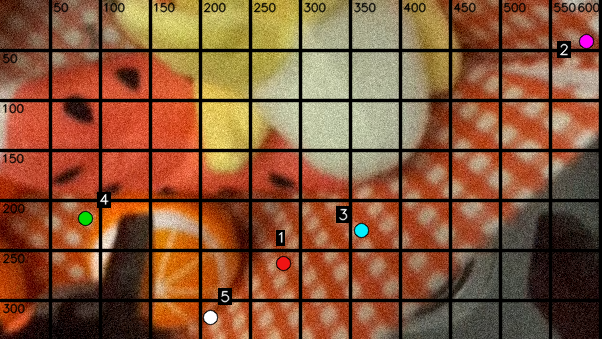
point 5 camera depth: 26.7 centimetres
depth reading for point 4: 28.2 centimetres
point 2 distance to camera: 19.1 centimetres
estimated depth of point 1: 25.9 centimetres
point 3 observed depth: 23.8 centimetres
